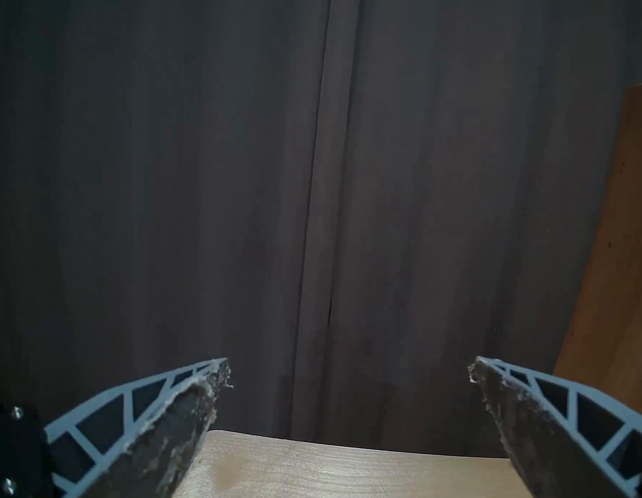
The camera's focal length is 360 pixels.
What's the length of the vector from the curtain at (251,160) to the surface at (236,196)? Going straight from the curtain at (251,160) to the surface at (236,196) covers 4 inches.
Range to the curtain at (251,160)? The curtain at (251,160) has a depth from the camera of 33 inches.
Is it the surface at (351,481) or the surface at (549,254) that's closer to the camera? Of the surface at (549,254) and the surface at (351,481), the one nearer the lens is the surface at (351,481).
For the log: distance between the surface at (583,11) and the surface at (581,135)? The distance of the surface at (583,11) from the surface at (581,135) is about 12 inches.
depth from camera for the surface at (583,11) From the lens, the surface at (583,11) is about 28 inches away.
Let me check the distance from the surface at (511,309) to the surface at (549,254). Measured point to point, the surface at (511,309) and the surface at (549,254) are 7 inches apart.
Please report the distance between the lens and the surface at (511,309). The camera sees the surface at (511,309) at a depth of 34 inches.
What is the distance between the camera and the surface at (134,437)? The surface at (134,437) appears at a camera distance of 3 inches.
